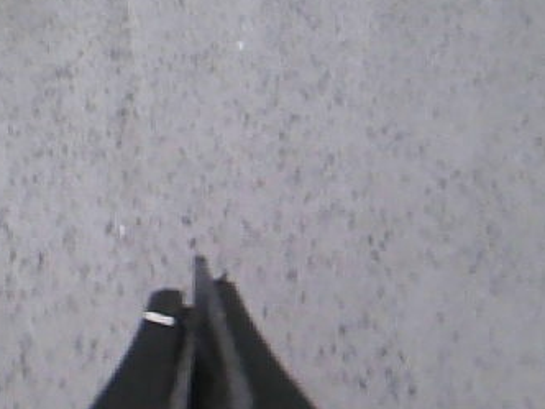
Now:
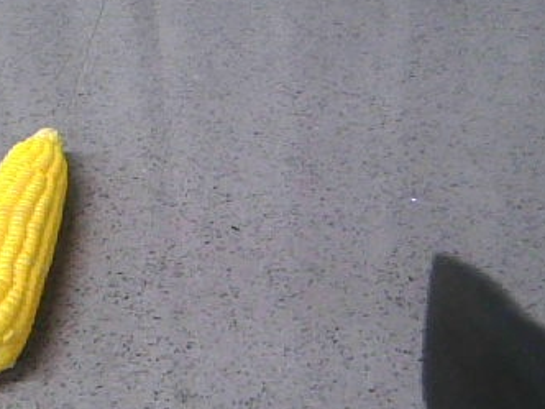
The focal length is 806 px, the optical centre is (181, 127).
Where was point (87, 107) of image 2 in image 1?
out of view
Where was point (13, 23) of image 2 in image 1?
out of view
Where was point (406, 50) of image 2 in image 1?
out of view
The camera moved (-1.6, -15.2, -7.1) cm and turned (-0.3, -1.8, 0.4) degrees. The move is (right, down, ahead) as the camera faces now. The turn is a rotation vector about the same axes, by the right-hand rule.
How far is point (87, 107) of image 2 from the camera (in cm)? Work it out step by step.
Same point in image 1: out of view, so can't triangulate
Depth by eye: about 57.9 cm
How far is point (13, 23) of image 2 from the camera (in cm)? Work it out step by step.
Same point in image 1: out of view, so can't triangulate
Depth by eye: about 69.9 cm
